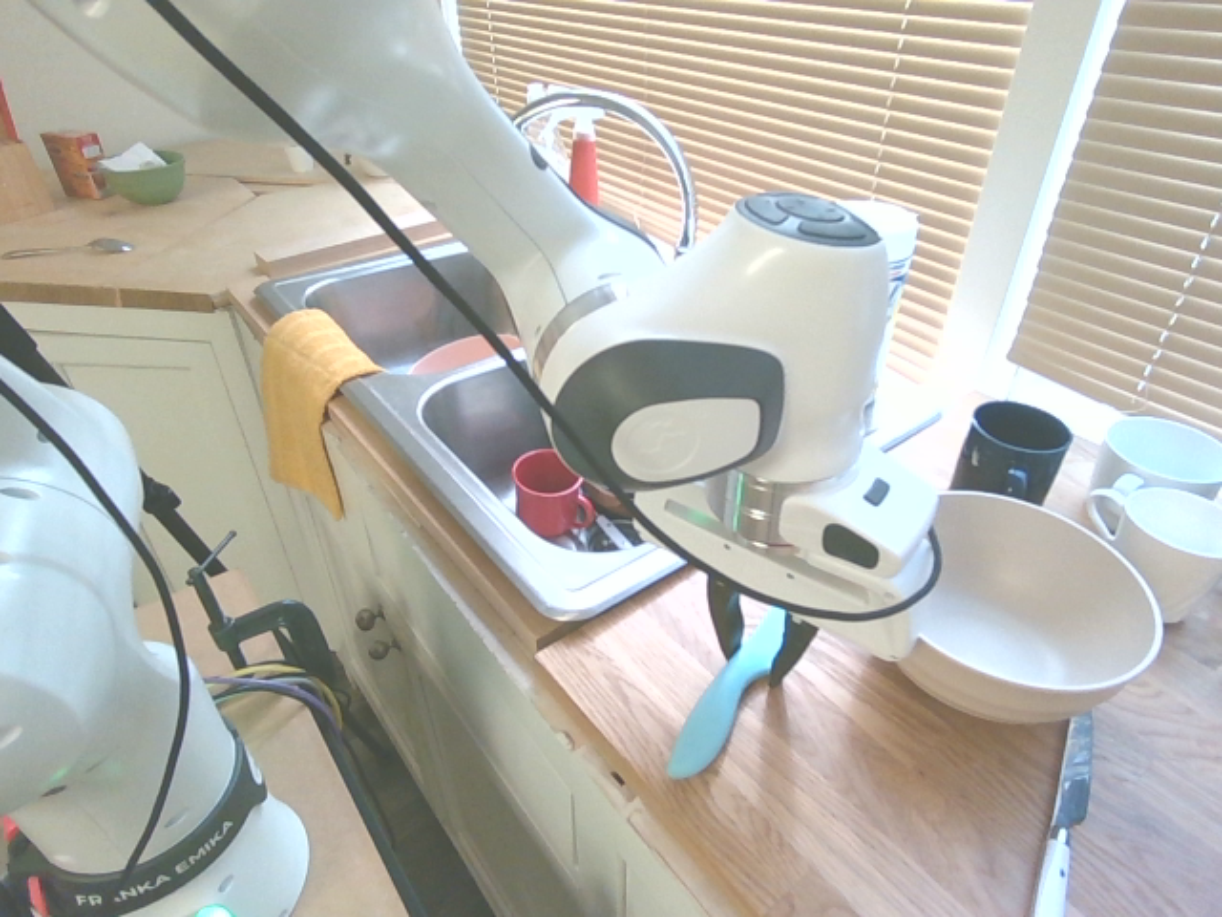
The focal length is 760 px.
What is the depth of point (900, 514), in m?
0.403
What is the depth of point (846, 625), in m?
0.453
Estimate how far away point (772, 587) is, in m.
0.478
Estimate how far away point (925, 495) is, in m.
0.417
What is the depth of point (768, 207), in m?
0.341
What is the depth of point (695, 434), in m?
0.344
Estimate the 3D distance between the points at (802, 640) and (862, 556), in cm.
12.1
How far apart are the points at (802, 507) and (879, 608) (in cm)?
8.4
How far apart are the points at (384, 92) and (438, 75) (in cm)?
4.7
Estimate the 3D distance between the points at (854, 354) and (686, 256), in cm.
9.1
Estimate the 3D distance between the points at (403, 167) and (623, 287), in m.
0.117
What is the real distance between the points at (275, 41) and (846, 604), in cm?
38.6
